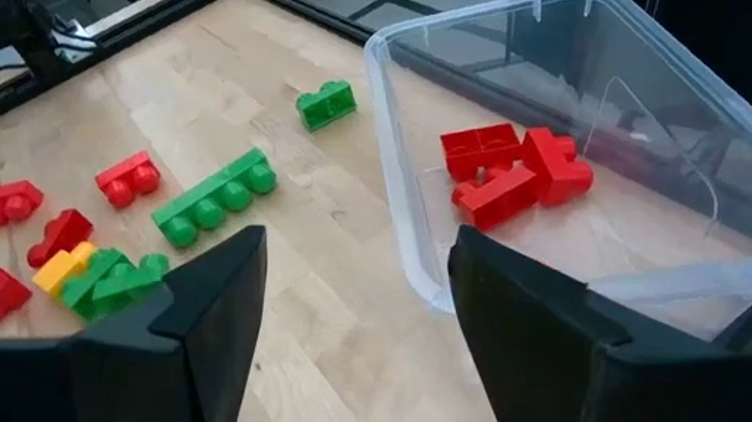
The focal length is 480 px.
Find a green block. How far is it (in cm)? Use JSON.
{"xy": [192, 211], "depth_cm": 46.1}
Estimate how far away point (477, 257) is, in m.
0.090
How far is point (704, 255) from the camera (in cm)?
32.7
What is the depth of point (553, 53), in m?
0.387
